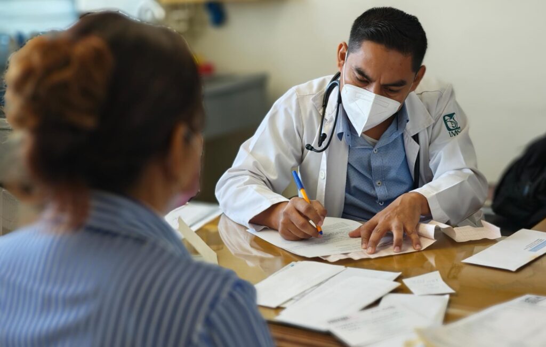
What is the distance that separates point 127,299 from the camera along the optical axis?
610 mm

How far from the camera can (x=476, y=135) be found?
3.02 metres

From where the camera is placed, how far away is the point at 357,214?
65.9 inches

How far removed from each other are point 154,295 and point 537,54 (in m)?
2.64

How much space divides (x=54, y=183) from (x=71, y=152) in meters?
0.04

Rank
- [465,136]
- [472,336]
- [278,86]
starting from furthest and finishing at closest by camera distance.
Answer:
[278,86] > [465,136] > [472,336]

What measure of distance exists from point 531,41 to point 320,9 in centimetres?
109

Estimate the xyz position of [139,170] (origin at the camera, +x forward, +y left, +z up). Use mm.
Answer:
(659, 146, 3)

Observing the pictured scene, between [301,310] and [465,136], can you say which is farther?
[465,136]

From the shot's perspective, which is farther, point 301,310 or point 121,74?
point 301,310

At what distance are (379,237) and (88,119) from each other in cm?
83

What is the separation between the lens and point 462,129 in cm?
167

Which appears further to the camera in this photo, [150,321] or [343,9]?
[343,9]

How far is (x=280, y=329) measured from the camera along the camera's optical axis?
96cm

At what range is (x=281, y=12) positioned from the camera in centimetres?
338

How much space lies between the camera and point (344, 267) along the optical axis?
1.19 meters

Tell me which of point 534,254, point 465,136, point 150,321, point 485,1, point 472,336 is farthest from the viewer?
point 485,1

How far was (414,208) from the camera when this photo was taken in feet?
4.56

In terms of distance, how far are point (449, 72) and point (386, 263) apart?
2004mm

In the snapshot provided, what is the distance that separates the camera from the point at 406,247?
1.31 meters

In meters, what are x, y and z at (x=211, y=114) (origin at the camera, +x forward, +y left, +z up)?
(3.16, 0.32, 0.31)

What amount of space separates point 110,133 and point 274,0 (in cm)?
291

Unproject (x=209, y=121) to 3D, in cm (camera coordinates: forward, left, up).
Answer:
(312, 33, 27)
